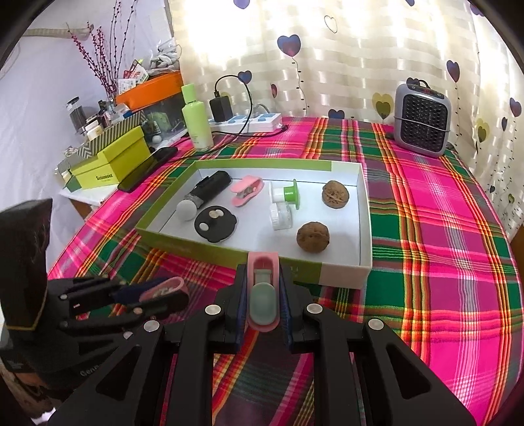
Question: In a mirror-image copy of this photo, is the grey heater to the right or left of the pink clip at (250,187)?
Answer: left

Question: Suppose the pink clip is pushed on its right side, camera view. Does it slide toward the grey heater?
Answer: no

